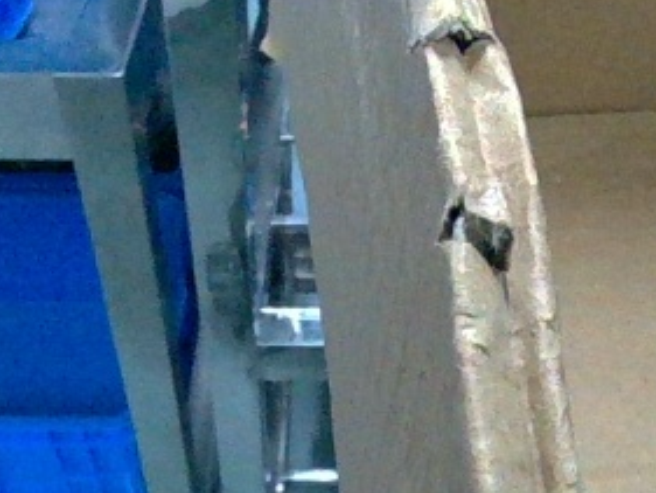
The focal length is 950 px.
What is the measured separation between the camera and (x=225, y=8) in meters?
0.548

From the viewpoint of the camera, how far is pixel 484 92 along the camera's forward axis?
0.099m

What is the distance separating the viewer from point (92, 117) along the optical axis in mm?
583

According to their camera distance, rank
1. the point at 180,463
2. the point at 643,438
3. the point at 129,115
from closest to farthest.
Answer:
the point at 643,438 → the point at 129,115 → the point at 180,463

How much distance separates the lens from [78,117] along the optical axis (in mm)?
583

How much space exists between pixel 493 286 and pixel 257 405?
65.3cm

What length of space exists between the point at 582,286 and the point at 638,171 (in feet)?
0.201

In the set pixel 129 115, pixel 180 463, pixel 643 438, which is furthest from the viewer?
pixel 180 463

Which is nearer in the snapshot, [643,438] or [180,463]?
[643,438]

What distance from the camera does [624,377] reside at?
0.987 ft

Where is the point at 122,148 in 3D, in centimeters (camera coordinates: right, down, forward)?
(-12.3, -5.9, 59.6)

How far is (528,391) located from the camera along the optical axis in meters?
0.081

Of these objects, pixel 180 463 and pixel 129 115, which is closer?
pixel 129 115

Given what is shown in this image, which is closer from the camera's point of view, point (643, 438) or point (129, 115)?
point (643, 438)

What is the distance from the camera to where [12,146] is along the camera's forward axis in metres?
0.588

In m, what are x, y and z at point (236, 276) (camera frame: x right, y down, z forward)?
(-0.061, 0.021, 0.660)

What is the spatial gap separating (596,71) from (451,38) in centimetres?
26.7

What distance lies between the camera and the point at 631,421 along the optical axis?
11.47 inches

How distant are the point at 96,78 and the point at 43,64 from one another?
36 millimetres

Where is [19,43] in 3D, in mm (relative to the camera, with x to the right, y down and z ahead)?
(-183, -121, 601)

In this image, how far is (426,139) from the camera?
101 millimetres

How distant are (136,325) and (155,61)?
0.614ft
